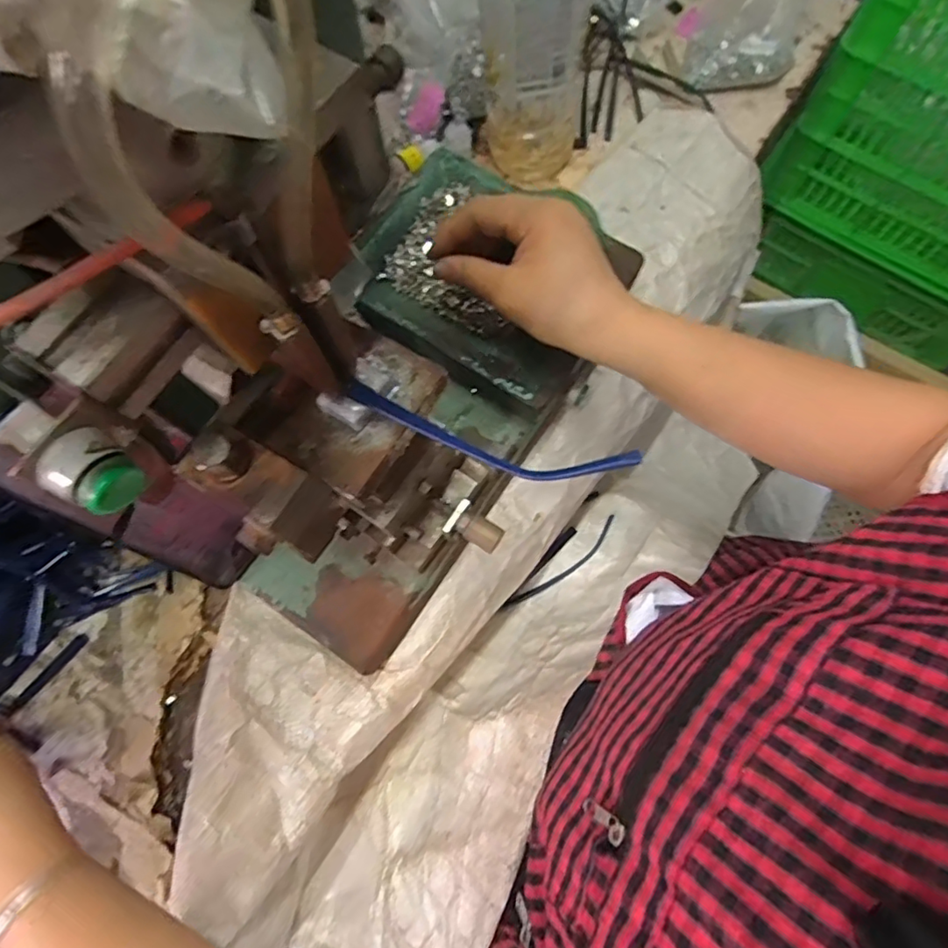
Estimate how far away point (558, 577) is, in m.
0.59
